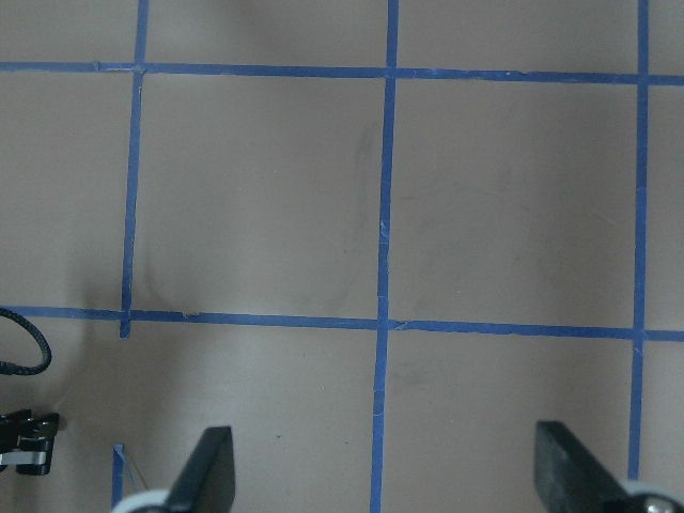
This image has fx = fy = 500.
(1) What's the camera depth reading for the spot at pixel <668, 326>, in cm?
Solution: about 46.2 cm
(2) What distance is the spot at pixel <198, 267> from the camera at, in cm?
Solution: about 47.6 cm
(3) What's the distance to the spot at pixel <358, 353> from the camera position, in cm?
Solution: about 47.0 cm
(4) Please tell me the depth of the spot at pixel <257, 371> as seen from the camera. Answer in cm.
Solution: about 47.3 cm
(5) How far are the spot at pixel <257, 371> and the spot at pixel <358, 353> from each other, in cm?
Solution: about 9.8 cm
